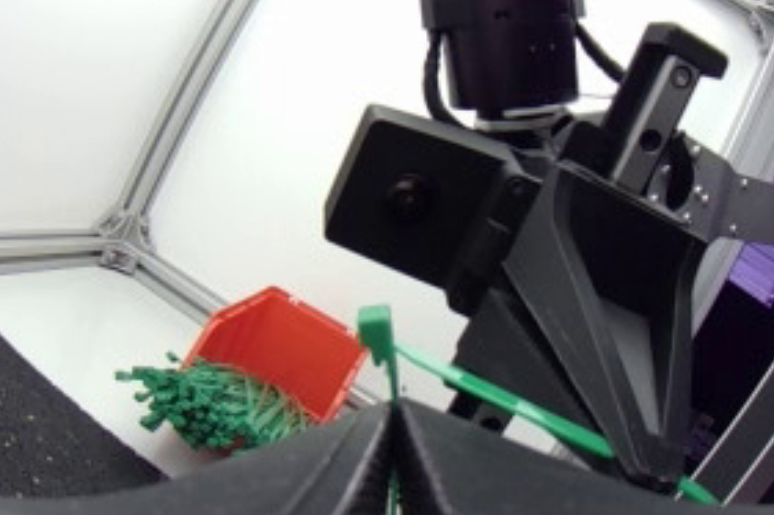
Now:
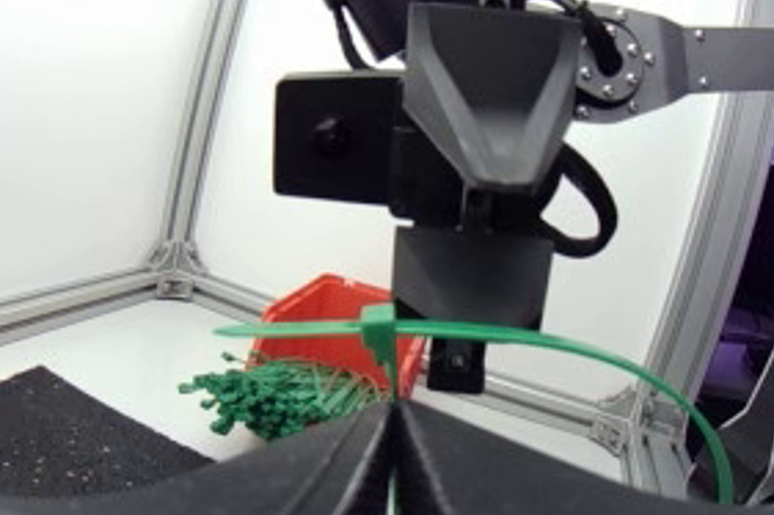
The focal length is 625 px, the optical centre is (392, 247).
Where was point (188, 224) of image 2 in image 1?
[147, 200]
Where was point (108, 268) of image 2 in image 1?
[58, 225]
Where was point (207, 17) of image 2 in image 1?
[219, 1]
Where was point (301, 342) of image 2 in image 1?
[237, 351]
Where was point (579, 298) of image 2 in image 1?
hidden
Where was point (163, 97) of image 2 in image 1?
[156, 69]
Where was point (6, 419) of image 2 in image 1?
out of view
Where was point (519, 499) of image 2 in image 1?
on the gripper
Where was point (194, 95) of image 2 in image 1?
[185, 74]
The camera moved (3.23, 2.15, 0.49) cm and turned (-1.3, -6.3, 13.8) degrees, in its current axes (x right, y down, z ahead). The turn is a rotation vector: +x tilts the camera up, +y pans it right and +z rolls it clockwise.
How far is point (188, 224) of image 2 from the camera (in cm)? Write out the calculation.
Same point in image 1: (147, 200)
Lens distortion: too large to triangulate
Depth by eye ~ 91.2 cm
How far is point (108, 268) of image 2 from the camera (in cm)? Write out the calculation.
Same point in image 1: (58, 225)
Lens distortion: too large to triangulate
Depth by eye ~ 81.8 cm
